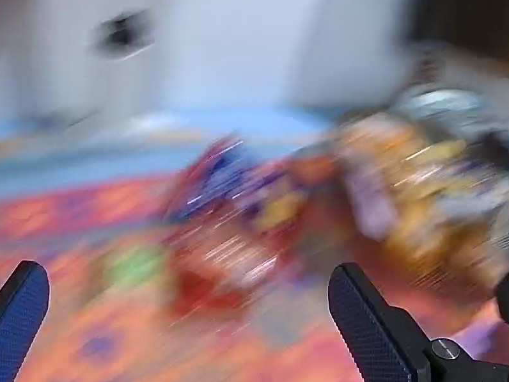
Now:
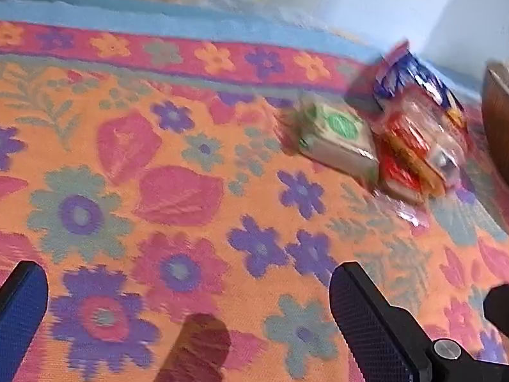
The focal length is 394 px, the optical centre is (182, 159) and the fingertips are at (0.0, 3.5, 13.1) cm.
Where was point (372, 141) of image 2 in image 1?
[171, 274]
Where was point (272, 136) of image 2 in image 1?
[85, 285]
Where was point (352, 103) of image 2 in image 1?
[164, 225]
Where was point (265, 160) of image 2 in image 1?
[76, 313]
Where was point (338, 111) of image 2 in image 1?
[145, 243]
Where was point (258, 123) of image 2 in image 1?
[74, 274]
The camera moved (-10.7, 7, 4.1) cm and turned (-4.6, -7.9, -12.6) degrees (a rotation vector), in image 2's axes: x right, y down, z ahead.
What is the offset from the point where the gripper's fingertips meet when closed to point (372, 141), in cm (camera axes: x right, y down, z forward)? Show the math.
Same point in image 1: (171, 274)
Lens distortion: too large to triangulate
Estimated depth ~ 23.4 cm
Right of the camera ~ 12.3 cm
Down from the camera ~ -1.2 cm
Offset = (right, down, depth) - fingertips = (12.3, -1.2, 23.4) - (0.0, 3.5, 13.1) = (12.3, -4.7, 10.3) cm
Would the fingertips close on that exact spot? no
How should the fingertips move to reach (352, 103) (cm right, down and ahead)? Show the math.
Same point in image 1: (164, 225)
Lens distortion: too large to triangulate
Estimated depth ~ 27.8 cm
Right of the camera ~ 12.9 cm
Down from the camera ~ -4.3 cm
Offset = (right, down, depth) - fingertips = (12.9, -4.3, 27.8) - (0.0, 3.5, 13.1) = (12.9, -7.8, 14.7) cm
Would the fingertips close on that exact spot? no
